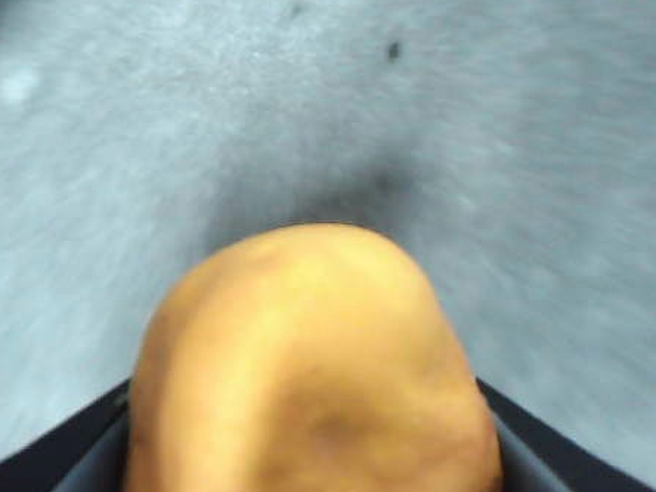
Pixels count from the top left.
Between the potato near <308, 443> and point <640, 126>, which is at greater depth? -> point <640, 126>
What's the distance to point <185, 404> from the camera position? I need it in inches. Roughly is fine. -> 3 in
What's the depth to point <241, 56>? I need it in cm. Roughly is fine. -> 16 cm
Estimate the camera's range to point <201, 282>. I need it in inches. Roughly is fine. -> 4 in
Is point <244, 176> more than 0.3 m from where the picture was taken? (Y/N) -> N
